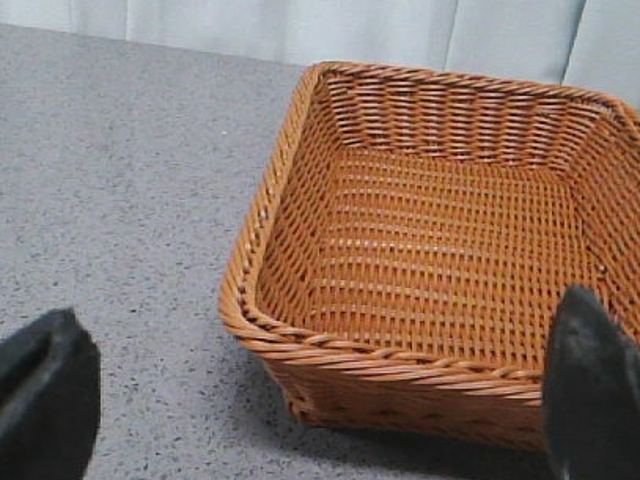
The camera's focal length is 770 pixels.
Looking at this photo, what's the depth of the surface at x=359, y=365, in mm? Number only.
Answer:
295
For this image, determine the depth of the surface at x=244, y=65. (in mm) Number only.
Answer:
753
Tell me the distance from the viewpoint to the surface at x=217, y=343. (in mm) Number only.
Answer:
399
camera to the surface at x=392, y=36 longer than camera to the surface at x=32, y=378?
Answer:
Yes
